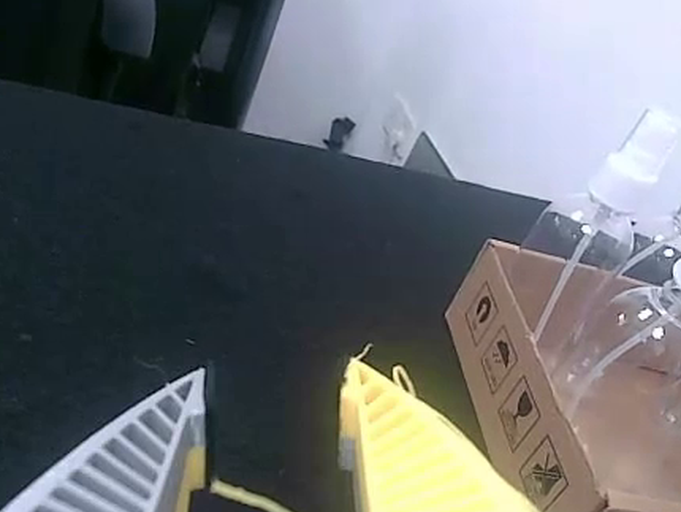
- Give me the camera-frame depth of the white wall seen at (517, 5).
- 128.9 cm.
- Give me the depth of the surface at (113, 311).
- 29.3 cm.
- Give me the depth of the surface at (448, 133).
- 146.4 cm.
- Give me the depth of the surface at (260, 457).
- 26.7 cm.
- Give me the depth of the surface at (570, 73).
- 113.8 cm.
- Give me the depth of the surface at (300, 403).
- 29.6 cm.
